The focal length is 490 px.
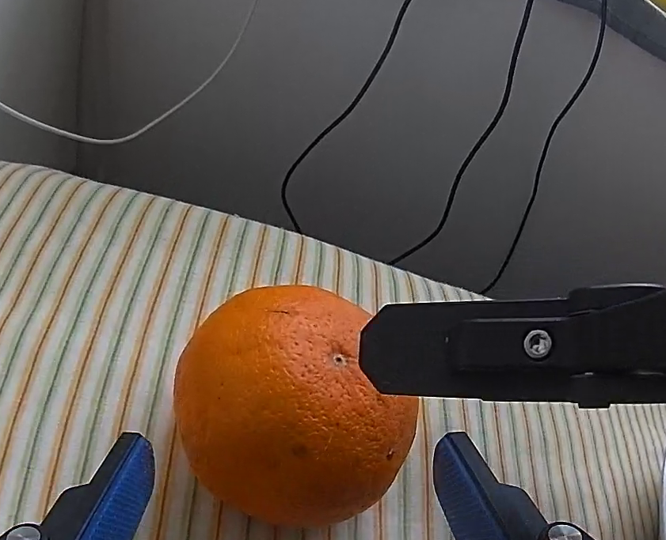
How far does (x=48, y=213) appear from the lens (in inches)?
7.52

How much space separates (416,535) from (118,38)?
0.368 metres

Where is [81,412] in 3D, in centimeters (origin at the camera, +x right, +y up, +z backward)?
(-8.2, -4.6, -14.0)

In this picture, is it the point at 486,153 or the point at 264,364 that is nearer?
the point at 264,364

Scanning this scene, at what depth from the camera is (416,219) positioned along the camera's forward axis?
1.333 ft

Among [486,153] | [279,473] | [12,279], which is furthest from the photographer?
[486,153]

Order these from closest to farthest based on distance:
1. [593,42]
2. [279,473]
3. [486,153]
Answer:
[279,473] < [593,42] < [486,153]

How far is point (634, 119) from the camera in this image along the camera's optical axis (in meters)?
0.338

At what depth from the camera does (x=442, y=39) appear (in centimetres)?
30.3

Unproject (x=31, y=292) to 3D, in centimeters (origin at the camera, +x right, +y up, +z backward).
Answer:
(-11.7, -0.7, -16.3)

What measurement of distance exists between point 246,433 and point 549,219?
0.388 metres

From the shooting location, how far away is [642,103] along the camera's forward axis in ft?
1.071

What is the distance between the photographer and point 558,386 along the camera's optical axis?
7.0 centimetres

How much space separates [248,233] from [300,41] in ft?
0.546

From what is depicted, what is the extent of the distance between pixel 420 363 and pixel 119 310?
130 mm

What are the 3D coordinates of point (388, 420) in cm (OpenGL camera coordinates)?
(1.5, -3.9, -12.4)

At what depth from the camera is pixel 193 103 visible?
342mm

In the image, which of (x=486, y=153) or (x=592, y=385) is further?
(x=486, y=153)

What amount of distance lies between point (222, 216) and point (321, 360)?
0.410 feet

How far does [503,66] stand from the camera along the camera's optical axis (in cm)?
31.1

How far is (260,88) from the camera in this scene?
0.332 m

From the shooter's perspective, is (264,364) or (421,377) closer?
(421,377)

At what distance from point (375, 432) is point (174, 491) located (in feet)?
0.222
